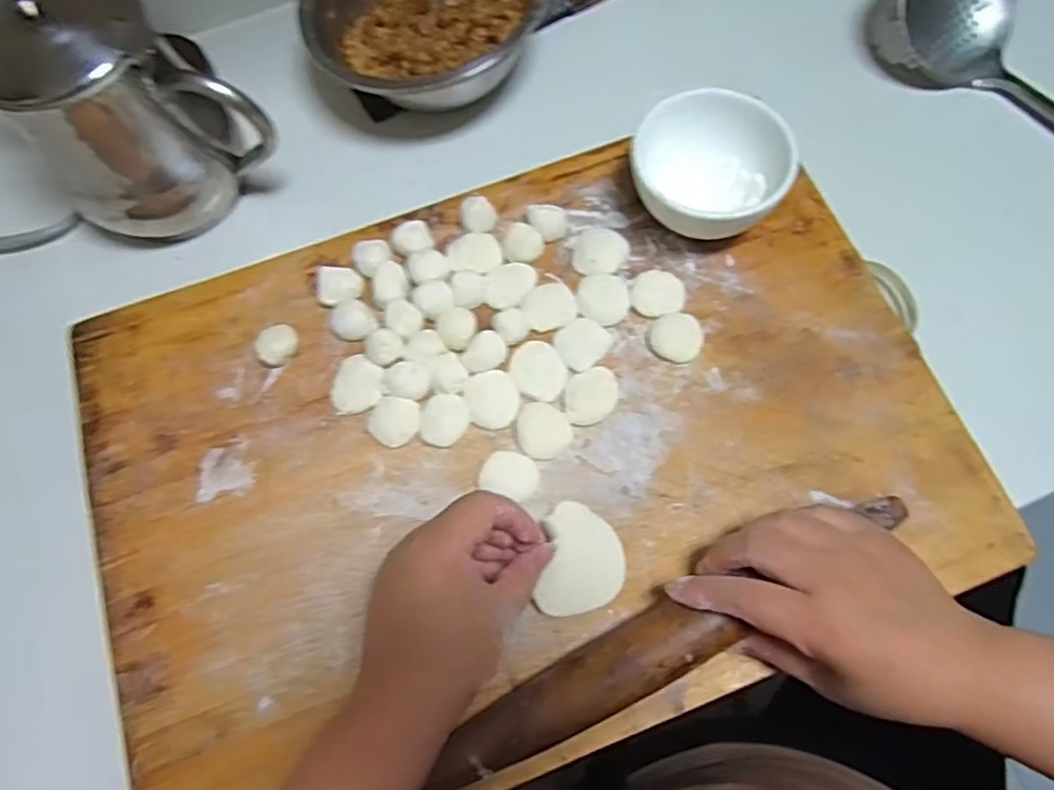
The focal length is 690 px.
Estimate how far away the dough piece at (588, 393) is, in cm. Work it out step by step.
Opposite edges: (591, 368), (591, 426)
True span ~ 3.5 cm
Apparent span = 426 - 368 = 58 px
Distance = focal length * true span / apparent span = 690 * 3.5 / 58 = 41.6 cm
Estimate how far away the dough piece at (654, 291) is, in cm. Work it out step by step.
Opposite edges: (629, 294), (686, 294)
True span ~ 3.6 cm
Apparent span = 686 - 629 = 57 px
Distance = focal length * true span / apparent span = 690 * 3.6 / 57 = 43.6 cm
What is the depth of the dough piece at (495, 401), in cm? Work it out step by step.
Opposite edges: (492, 369), (492, 432)
True span ~ 3.8 cm
Apparent span = 432 - 369 = 63 px
Distance = focal length * true span / apparent span = 690 * 3.8 / 63 = 41.6 cm
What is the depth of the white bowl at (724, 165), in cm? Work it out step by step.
Opposite edges: (629, 165), (799, 165)
True span ~ 10.7 cm
Apparent span = 799 - 629 = 170 px
Distance = focal length * true span / apparent span = 690 * 10.7 / 170 = 43.4 cm
